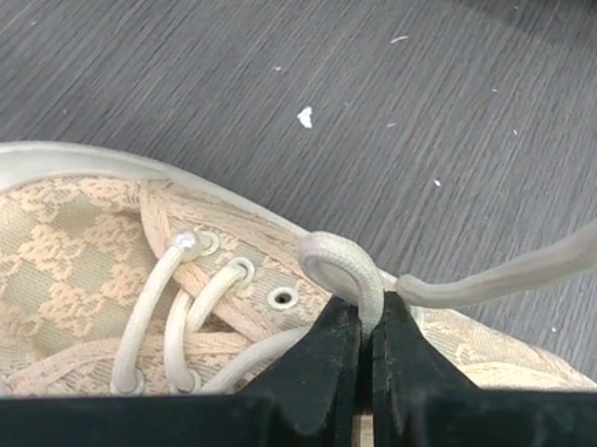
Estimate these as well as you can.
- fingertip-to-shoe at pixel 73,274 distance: 0.09 m
